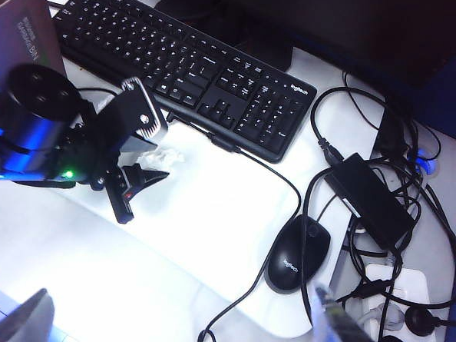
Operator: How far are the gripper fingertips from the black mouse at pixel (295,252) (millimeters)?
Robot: 365 mm
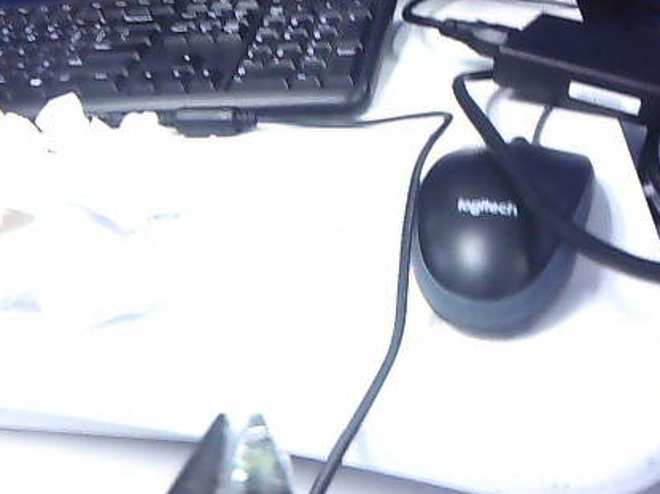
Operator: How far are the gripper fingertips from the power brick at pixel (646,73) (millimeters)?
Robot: 309 mm
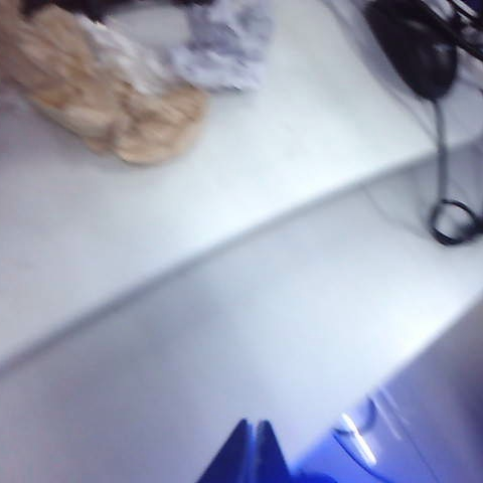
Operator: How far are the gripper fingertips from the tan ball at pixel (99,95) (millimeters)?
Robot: 211 mm
